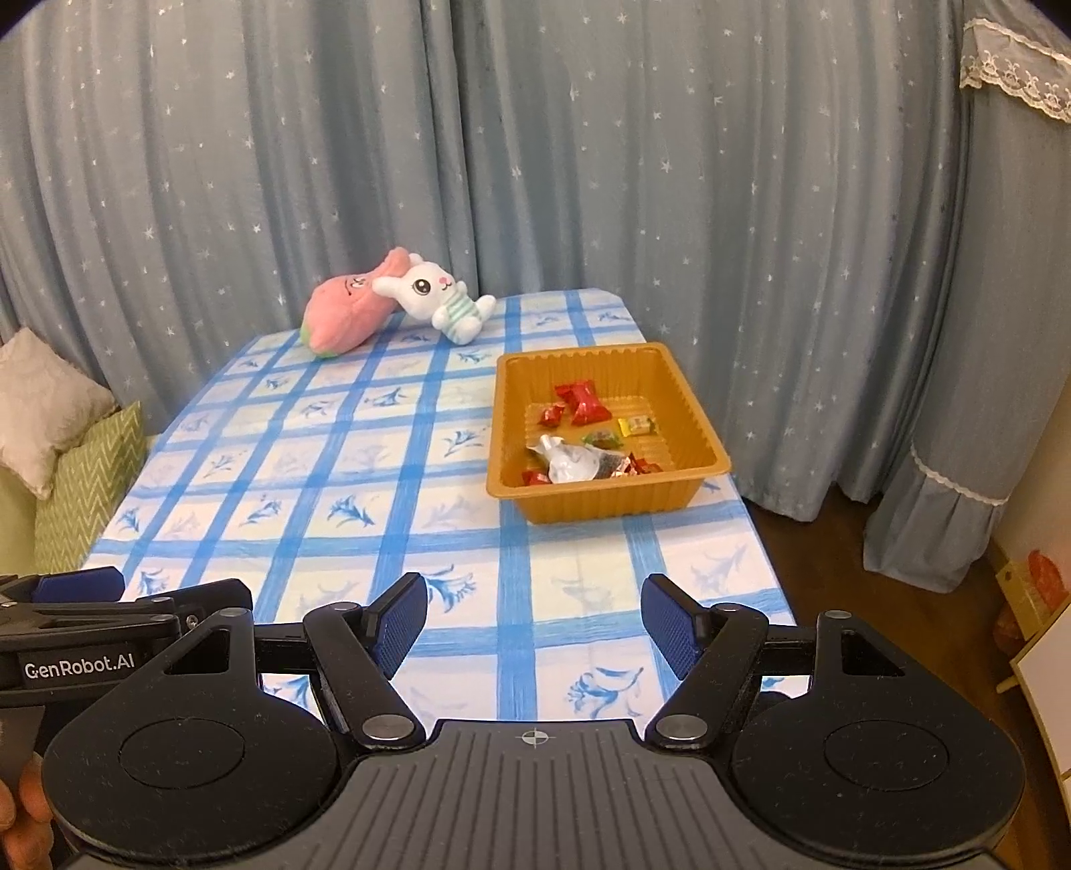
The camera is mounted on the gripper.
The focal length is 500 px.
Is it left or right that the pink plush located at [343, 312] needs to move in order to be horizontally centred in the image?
Right.
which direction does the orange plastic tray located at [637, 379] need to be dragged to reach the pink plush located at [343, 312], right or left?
Left.
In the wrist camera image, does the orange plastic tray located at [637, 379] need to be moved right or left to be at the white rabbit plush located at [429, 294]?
Left.
